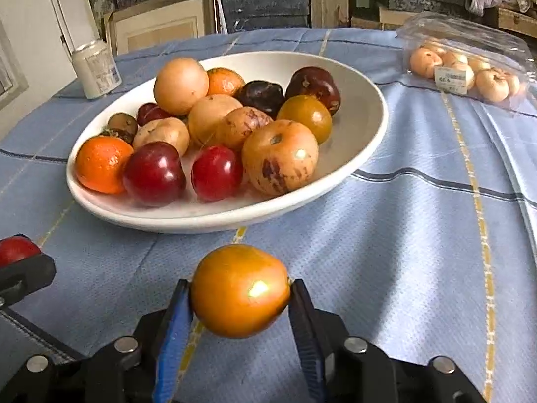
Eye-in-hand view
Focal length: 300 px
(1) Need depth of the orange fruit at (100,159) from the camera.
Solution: It's about 17.9 cm away.
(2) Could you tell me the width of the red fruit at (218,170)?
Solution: Around 3.1 cm across.
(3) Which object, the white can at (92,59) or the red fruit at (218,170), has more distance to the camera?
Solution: That's the white can.
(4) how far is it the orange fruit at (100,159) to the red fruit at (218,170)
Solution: About 7.9 cm.
